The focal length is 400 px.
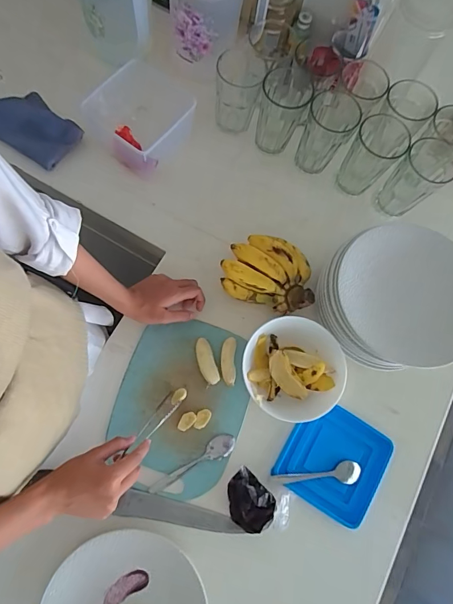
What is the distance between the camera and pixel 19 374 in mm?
367

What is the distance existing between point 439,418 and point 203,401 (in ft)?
1.223

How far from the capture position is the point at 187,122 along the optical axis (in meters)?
0.679

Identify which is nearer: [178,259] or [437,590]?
[178,259]

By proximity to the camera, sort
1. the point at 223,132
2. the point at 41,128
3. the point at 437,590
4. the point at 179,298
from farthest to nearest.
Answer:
the point at 437,590 → the point at 223,132 → the point at 41,128 → the point at 179,298

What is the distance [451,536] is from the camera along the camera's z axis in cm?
127.7

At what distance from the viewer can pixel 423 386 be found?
0.643 meters

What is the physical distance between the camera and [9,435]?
0.367m

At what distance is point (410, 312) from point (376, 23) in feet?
1.505

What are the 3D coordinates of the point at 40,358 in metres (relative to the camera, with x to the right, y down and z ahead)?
(-0.190, 0.058, 0.397)

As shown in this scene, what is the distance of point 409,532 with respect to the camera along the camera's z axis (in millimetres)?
1266

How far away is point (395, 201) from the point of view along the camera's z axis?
0.683 m

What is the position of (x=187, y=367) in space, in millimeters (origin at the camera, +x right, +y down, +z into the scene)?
(-58, 97, 585)

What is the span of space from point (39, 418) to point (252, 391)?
0.273 metres

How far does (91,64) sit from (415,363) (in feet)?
2.368

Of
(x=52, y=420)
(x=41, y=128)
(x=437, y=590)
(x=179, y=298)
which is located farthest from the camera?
(x=437, y=590)

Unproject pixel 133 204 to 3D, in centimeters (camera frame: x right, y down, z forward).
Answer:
(-15.3, -16.2, 64.3)

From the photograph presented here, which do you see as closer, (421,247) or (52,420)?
(52,420)

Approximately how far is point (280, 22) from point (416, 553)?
1.457 metres

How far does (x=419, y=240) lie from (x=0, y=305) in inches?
20.92

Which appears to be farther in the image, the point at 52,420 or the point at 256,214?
the point at 256,214

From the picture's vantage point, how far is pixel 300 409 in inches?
21.95

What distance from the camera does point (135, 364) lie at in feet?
1.895
